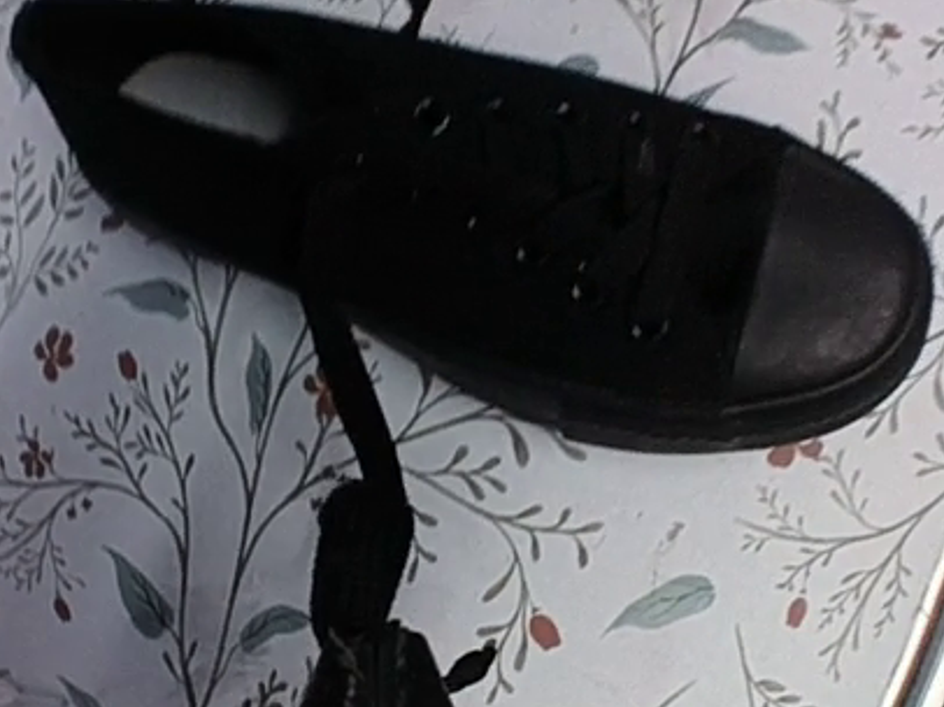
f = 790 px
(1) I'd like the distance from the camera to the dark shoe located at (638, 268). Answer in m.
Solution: Around 0.173m.
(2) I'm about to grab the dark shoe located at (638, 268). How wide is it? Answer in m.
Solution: roughly 0.077m
